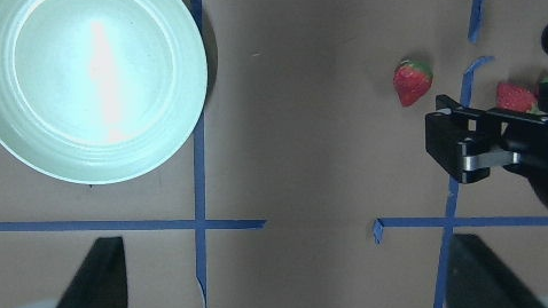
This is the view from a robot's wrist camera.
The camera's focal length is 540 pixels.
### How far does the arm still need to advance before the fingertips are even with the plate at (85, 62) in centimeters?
30.7

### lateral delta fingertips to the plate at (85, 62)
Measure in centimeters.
left: 15.6

